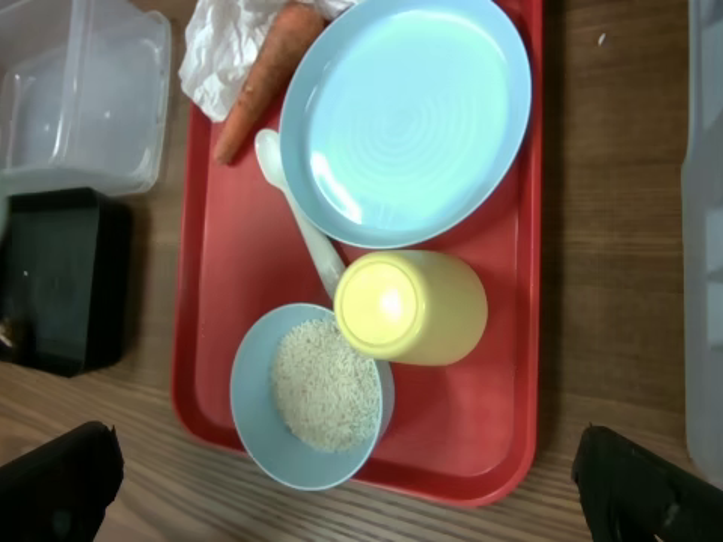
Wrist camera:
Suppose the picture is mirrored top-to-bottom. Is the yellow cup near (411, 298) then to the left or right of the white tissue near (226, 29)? right
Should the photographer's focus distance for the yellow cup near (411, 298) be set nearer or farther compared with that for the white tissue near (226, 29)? nearer
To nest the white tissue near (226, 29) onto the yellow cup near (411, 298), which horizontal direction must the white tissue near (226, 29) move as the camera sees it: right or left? right
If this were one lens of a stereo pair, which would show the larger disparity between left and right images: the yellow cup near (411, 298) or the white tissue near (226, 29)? the yellow cup
